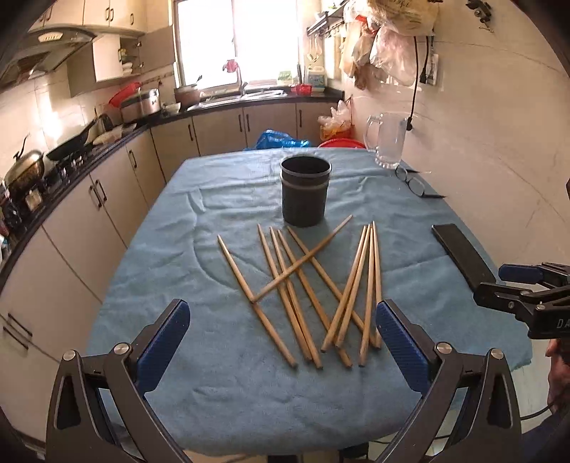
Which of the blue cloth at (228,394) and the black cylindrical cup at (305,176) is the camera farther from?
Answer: the black cylindrical cup
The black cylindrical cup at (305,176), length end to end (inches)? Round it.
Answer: 5 in
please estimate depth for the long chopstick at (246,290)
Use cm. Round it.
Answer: 27 cm
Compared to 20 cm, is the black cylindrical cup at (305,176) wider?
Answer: no
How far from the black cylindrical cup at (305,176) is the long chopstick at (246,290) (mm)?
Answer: 177 mm
